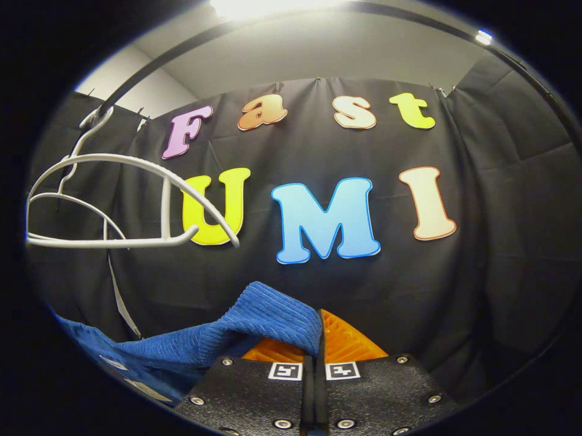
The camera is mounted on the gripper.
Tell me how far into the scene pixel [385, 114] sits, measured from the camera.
25.6 inches
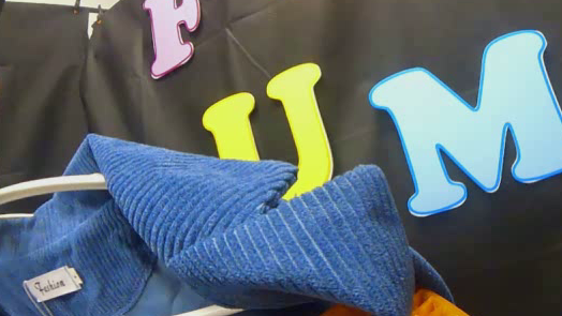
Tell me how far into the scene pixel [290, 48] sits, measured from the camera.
27.5 inches
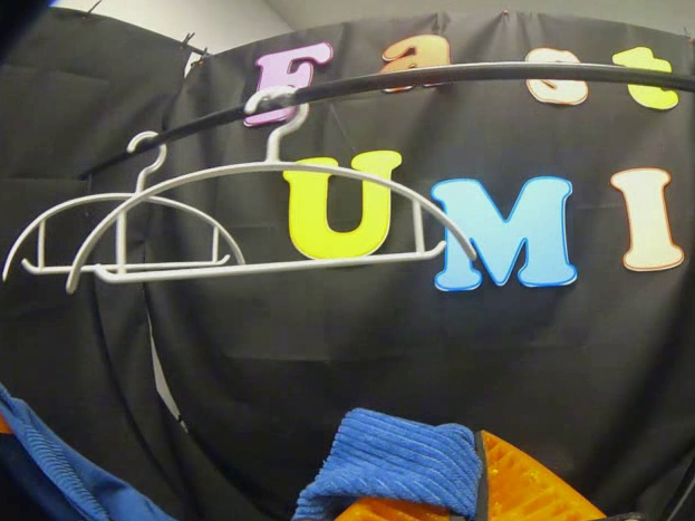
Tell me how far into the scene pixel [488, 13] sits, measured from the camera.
31.4 inches
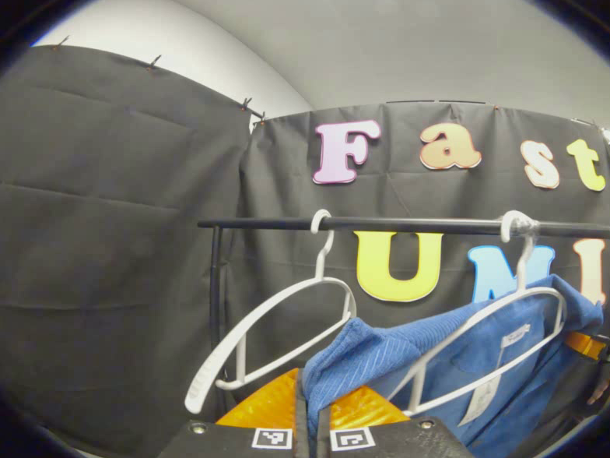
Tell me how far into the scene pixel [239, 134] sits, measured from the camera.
47.8 inches
